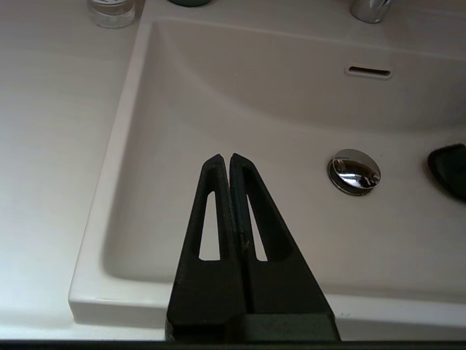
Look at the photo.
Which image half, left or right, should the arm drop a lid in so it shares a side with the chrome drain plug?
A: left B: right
B
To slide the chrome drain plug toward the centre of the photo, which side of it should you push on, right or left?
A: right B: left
A
